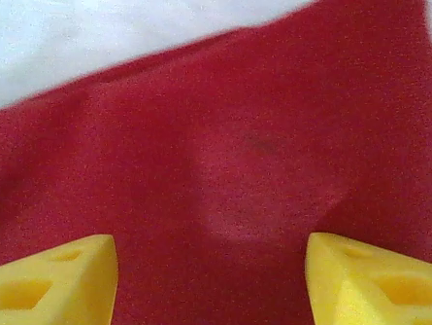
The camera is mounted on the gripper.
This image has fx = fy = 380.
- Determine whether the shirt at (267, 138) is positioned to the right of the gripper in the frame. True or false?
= true
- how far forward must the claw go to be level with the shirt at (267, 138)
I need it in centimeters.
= 3.6
